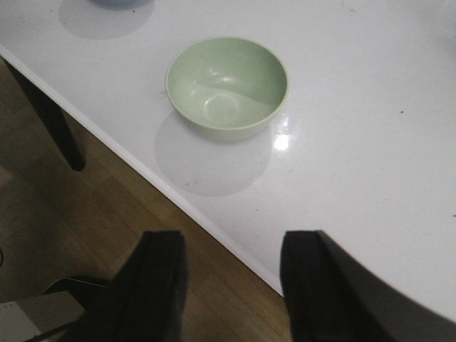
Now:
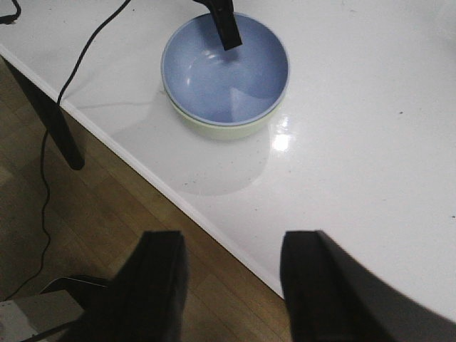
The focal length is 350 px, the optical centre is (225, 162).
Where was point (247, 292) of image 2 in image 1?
[248, 292]
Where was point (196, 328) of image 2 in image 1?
[197, 328]
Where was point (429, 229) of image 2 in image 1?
[430, 228]
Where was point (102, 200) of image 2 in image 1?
[103, 201]
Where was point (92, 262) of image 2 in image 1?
[93, 263]
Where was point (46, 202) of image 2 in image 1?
[47, 203]
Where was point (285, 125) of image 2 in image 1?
[285, 124]
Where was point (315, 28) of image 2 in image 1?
[315, 28]
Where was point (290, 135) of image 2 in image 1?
[290, 135]
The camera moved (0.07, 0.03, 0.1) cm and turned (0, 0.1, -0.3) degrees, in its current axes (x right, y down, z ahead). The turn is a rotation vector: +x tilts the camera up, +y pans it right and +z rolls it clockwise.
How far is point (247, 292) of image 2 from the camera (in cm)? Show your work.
Same point in image 1: (248, 292)
Lens distortion: small
With the camera's turn undone = (248, 292) rotated by (0, -0.1, 0.3) degrees = (247, 292)
Disparity in x = 247 - 247 = 0 px, too small to triangulate
Depth ≈ 104.5 cm
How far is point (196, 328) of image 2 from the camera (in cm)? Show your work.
Same point in image 1: (197, 328)
Lens distortion: small
With the camera's turn undone = (197, 328) rotated by (0, -0.1, 0.3) degrees = (196, 328)
Disparity in x = 196 - 196 = 0 px, too small to triangulate
Depth ≈ 99.7 cm
